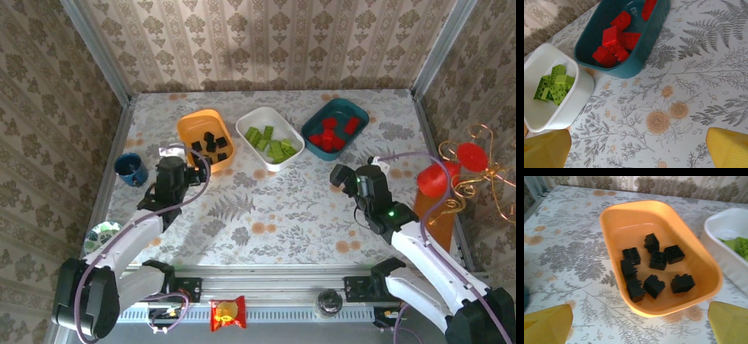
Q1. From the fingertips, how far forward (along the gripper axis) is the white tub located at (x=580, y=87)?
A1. 17.4 cm

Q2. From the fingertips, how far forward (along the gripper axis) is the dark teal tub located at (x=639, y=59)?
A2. 17.5 cm

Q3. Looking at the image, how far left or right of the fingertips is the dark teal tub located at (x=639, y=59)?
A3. 0.5 cm to the right

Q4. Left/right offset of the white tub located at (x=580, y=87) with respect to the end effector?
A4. 11.3 cm to the left

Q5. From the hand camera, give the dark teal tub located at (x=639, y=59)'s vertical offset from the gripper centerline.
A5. 0.6 cm up

